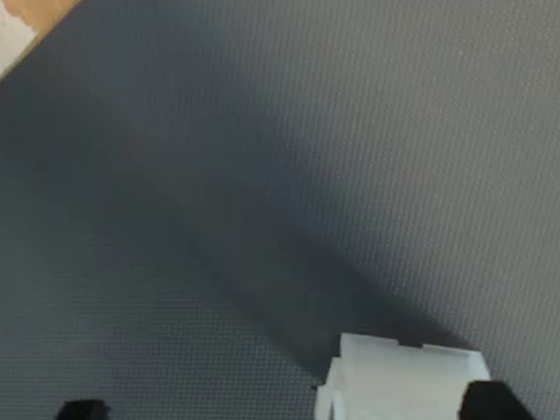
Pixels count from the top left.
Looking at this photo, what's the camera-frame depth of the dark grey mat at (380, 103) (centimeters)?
13.4cm

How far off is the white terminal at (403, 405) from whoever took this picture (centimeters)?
12.8cm

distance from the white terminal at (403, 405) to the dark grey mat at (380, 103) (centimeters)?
4.8cm

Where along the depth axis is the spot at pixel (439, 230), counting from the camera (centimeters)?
13.9cm

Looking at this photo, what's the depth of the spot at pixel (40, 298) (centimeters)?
14.9cm

